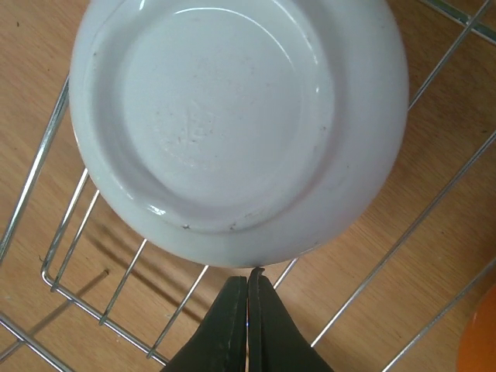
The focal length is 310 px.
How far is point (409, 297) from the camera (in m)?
0.147
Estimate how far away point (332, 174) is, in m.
0.071
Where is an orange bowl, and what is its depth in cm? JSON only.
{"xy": [477, 342], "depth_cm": 11.0}
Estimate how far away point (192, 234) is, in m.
0.079
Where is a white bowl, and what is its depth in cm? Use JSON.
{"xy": [238, 124], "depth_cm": 7.3}
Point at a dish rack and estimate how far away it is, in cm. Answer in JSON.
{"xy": [470, 23], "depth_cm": 12.2}
